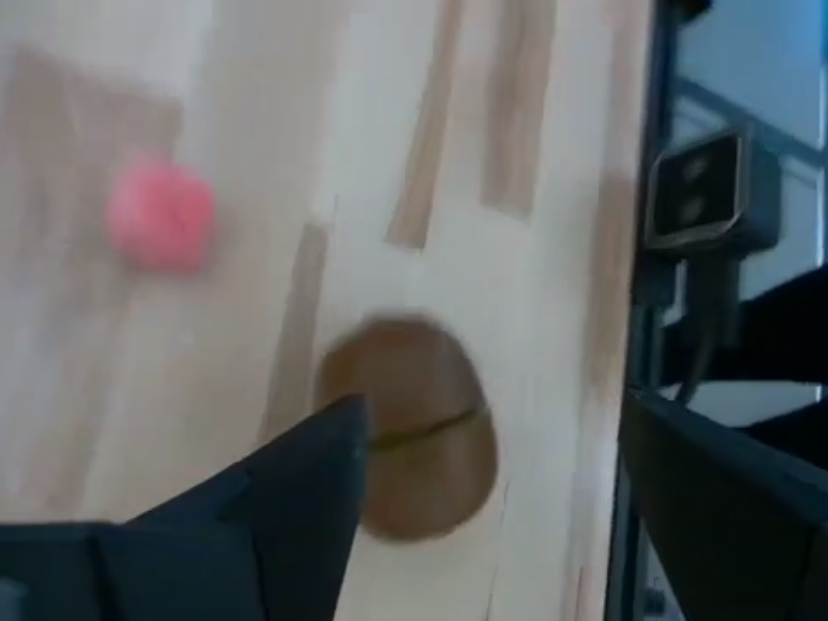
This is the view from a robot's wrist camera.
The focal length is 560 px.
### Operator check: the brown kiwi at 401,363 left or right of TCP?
Left.

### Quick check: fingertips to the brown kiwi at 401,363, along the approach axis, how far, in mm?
45 mm.

